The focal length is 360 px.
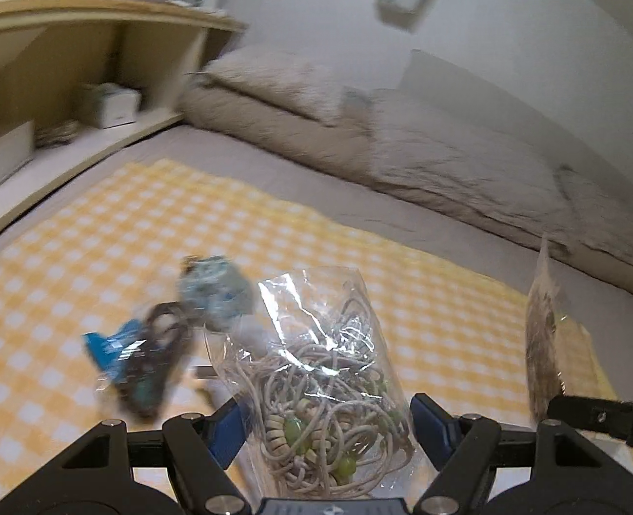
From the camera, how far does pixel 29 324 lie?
0.915ft

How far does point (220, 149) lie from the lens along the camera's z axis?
2.702ft

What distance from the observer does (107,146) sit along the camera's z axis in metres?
0.606

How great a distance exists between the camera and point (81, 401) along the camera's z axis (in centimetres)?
24.6

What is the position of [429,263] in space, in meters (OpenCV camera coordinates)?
(0.213, 0.009, 0.666)

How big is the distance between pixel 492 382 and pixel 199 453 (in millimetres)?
474

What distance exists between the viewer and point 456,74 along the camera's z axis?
43.86 inches

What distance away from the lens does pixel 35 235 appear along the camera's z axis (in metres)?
0.375

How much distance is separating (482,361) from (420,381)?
0.437 feet

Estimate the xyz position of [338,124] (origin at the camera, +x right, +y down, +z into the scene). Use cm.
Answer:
(5.7, -37.0, 95.9)

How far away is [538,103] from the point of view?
43.58 inches

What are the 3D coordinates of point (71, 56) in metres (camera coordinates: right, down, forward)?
(-0.573, -0.503, 0.617)

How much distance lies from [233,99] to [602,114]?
1381mm

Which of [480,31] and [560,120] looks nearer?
[480,31]

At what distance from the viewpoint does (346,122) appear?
3.204ft

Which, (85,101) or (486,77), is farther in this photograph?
(486,77)

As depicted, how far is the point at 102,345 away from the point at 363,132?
34.19 inches

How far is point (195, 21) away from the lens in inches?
28.49

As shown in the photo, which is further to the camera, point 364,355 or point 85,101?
point 85,101

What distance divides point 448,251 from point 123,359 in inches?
26.30

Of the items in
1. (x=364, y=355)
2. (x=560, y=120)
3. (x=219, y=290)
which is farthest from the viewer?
(x=560, y=120)

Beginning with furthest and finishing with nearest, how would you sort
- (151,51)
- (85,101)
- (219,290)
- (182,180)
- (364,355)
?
(151,51), (85,101), (182,180), (219,290), (364,355)

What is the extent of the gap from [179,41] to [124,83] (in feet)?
0.688
